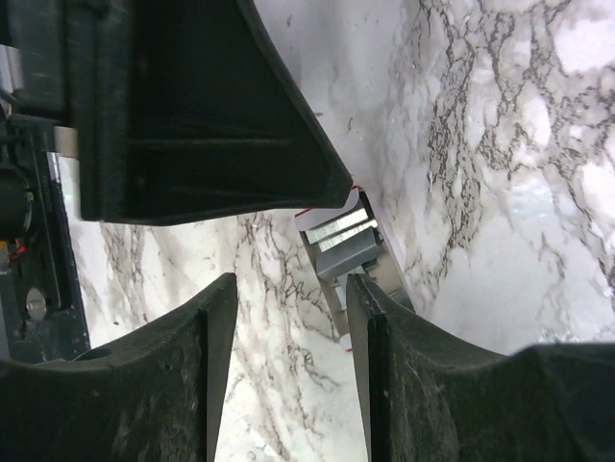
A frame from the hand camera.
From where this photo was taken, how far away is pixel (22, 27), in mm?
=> 88 millimetres
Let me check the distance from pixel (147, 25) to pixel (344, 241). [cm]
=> 12.8 centimetres
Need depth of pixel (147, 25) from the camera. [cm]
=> 8.6 centimetres
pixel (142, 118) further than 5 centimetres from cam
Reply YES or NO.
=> YES
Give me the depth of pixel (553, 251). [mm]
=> 152 millimetres
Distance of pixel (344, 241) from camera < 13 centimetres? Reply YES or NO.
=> NO
